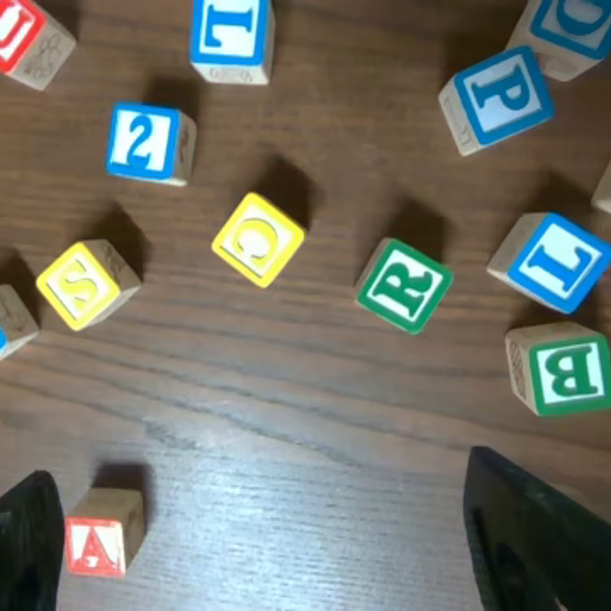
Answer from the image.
How far is the block seen at (x=550, y=262) from me, looking through this camera?
214 millimeters, roughly.
In this image, is the block seen at (x=550, y=262) narrower than 20 millimeters?
No
